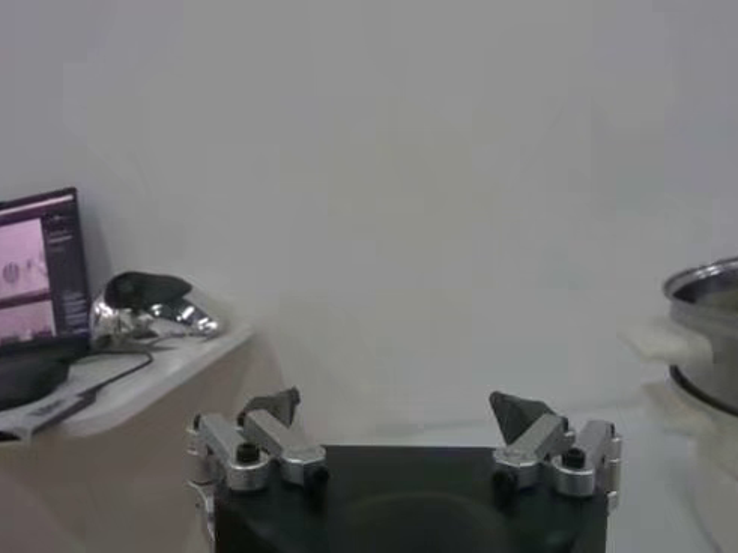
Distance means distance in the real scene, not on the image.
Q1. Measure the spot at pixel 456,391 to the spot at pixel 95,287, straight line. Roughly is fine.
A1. About 0.60 metres

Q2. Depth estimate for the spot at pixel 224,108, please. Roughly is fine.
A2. About 0.74 metres

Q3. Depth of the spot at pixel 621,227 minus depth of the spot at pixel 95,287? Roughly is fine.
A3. About -0.14 metres

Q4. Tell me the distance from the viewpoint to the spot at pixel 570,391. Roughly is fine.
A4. About 0.70 metres

